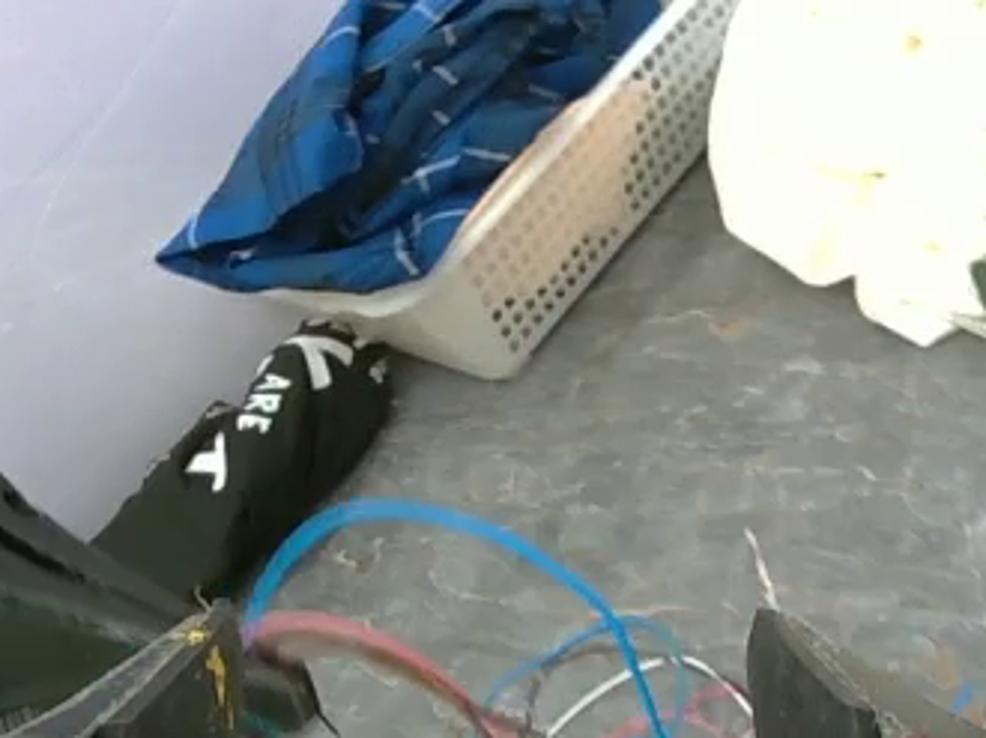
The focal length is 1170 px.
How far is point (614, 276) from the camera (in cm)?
69.0
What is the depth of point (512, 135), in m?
0.591
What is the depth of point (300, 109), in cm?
58.1
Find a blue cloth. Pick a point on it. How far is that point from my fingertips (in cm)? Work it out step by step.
Where the fingertips would meet: pixel (496, 644), depth ≈ 14.9 cm
Blue cloth: pixel (440, 73), depth ≈ 58.4 cm
Ahead = object depth - fingertip depth = 58.4 - 14.9 = 43.5 cm
Right of the fingertips ≈ -3.4 cm
Down from the fingertips ≈ -22.5 cm
Total distance = sqrt(ahead^2 + right^2 + down^2) = sqrt(43.5^2 + (-3.4)^2 + (-22.5)^2) = 49.1 cm
